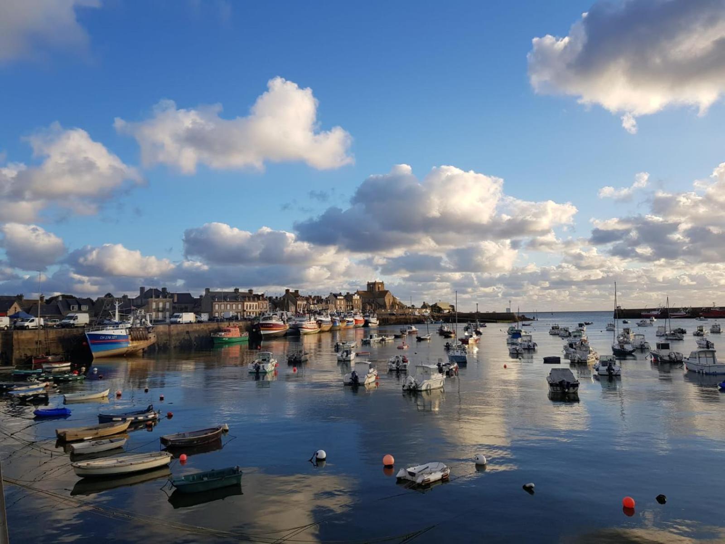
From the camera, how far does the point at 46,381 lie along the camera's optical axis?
6222cm

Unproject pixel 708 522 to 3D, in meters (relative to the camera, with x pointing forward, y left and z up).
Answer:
(21.39, -14.78, -10.70)

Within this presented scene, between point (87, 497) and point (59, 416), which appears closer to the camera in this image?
point (87, 497)

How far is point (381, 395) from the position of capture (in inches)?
2099

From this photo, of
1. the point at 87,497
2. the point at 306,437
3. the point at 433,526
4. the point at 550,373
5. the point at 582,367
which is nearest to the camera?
the point at 433,526

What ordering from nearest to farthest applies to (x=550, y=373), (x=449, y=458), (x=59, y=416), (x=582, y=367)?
(x=449, y=458) → (x=59, y=416) → (x=550, y=373) → (x=582, y=367)

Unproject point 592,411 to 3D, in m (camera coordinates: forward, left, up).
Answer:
(44.06, -20.25, -12.29)

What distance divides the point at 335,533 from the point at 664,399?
42.1 meters

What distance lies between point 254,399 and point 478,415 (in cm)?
2319

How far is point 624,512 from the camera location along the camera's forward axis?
22.5 m

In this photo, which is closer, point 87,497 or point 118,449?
point 87,497

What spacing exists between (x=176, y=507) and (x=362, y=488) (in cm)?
902

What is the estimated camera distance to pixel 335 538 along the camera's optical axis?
2036 cm

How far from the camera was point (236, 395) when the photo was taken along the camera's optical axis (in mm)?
54875

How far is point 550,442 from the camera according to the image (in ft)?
111

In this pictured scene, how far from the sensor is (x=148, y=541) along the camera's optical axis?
2034 centimetres

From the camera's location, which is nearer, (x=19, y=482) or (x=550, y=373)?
(x=19, y=482)

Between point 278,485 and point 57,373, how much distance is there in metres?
55.7

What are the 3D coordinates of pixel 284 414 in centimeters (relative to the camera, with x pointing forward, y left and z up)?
(4419, 689, -1256)

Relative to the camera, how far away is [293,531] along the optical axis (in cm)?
2097

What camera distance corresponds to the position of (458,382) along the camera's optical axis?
6275cm

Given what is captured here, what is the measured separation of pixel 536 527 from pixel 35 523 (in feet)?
71.4

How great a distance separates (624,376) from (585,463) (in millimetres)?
43707
